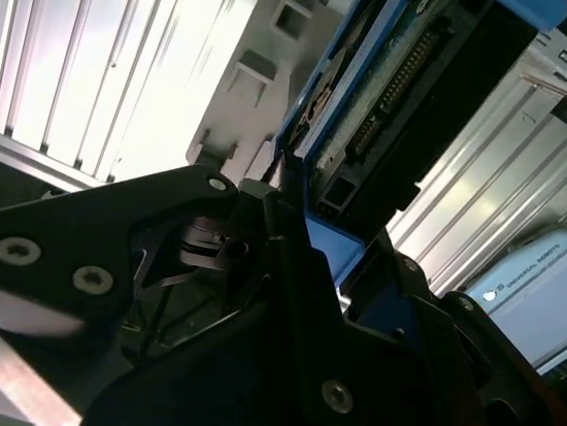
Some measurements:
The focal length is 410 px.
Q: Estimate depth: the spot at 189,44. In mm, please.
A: around 423 millimeters
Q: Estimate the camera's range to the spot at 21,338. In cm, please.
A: around 6.7 centimeters
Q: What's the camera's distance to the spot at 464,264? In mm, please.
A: around 552 millimeters
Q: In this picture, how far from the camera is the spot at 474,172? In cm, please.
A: around 48.2 centimeters
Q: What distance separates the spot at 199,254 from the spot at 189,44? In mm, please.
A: around 368 millimeters
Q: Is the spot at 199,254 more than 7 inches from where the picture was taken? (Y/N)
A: N
